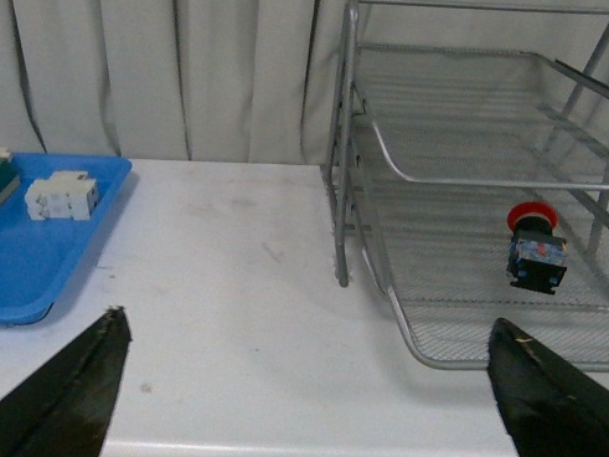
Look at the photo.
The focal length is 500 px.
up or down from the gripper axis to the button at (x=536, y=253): Down
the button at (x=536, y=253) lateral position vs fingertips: Right: 21 centimeters
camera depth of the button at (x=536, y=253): 38 centimeters
